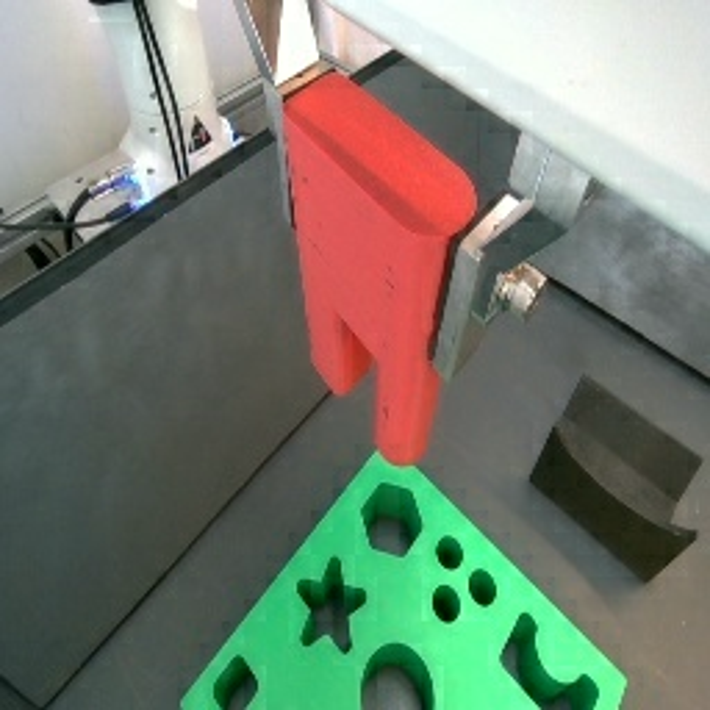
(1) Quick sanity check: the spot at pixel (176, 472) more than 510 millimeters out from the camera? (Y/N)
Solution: N
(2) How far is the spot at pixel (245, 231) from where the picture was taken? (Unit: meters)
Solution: 0.447 meters
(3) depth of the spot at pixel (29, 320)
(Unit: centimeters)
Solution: 34.5 centimeters
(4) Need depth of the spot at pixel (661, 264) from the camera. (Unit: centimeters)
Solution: 52.4 centimeters
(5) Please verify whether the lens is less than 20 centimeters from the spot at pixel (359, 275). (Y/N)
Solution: Y
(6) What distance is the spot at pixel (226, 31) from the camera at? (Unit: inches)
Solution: 36.5 inches
